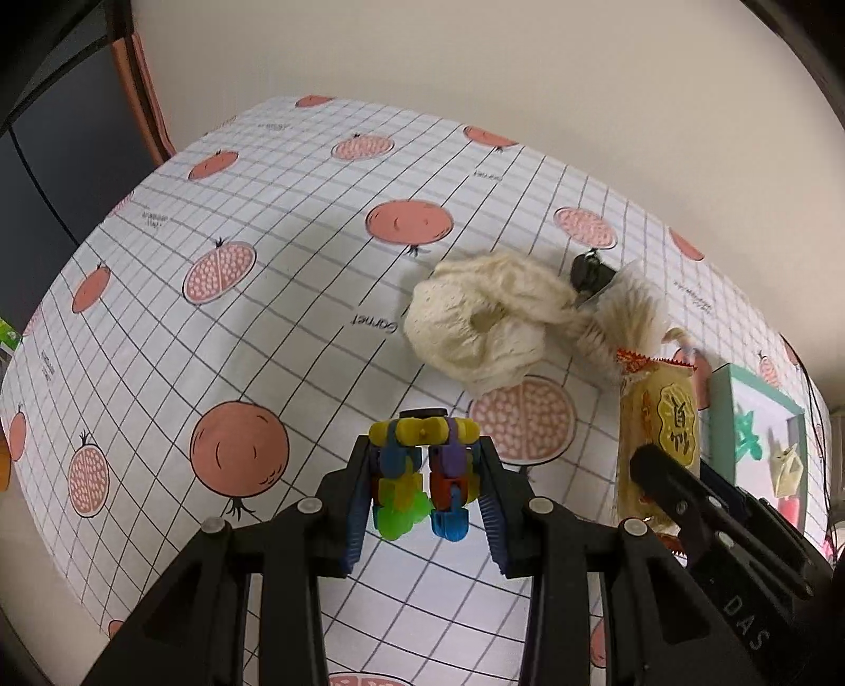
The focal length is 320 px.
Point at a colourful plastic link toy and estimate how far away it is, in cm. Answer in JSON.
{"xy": [400, 501], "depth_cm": 9.2}
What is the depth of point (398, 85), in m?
0.345
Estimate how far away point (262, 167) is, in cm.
29.0
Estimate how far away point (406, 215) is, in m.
0.260
